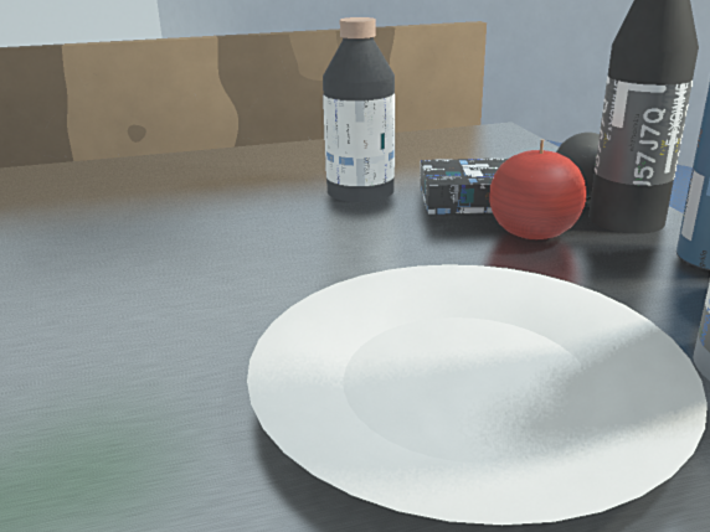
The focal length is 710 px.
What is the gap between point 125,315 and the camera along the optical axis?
457mm

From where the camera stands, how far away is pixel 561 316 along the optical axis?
424mm

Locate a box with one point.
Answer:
(458, 185)

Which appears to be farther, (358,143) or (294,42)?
(294,42)

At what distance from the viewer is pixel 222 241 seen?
0.56 meters

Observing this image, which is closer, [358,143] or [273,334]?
[273,334]

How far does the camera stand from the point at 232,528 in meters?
0.29

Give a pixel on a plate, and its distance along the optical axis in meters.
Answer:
[477,394], 0.366 meters

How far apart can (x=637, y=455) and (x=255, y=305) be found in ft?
0.83

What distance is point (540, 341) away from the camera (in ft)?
1.35

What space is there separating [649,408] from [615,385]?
0.090 feet

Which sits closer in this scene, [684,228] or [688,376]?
[688,376]

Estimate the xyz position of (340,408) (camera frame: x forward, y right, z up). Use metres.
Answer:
(0.354, -0.007, -0.071)

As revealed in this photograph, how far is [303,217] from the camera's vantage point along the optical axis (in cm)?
60.4

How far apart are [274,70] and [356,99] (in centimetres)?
32.9

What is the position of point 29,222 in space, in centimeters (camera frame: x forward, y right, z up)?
(60.6, -27.6, 3.7)

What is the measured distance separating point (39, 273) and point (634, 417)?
40.8 cm

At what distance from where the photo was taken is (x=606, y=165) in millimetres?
553

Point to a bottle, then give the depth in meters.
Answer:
(359, 117), 0.601 meters

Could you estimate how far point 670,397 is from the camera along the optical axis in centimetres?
34.4
